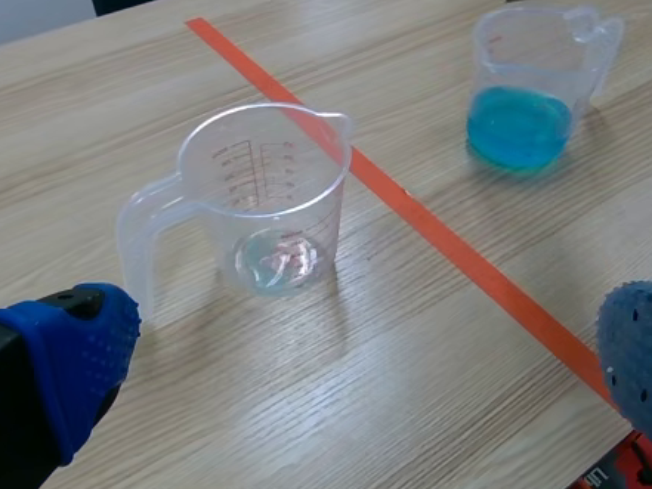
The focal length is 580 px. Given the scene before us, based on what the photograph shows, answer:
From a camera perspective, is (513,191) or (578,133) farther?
(578,133)

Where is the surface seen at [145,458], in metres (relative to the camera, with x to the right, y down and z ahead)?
(-0.092, 0.109, 0.287)

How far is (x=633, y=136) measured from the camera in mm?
467

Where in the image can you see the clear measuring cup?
(259, 207)

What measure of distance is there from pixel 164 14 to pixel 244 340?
0.42 metres

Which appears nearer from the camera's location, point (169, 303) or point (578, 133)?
point (169, 303)

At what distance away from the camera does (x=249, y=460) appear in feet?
0.94

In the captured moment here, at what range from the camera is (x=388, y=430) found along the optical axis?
298 millimetres

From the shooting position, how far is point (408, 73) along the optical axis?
53.4 centimetres

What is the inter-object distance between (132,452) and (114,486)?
0.02 m

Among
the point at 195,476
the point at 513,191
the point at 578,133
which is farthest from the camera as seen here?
the point at 578,133

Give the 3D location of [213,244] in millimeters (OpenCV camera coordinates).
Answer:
(-64, 0, 334)

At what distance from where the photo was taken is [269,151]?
35.8 centimetres

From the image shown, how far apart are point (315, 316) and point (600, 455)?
0.17 m

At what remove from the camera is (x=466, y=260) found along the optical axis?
377 millimetres

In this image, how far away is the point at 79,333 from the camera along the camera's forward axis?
0.09 meters

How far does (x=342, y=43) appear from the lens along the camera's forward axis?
570mm

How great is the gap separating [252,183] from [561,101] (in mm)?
211
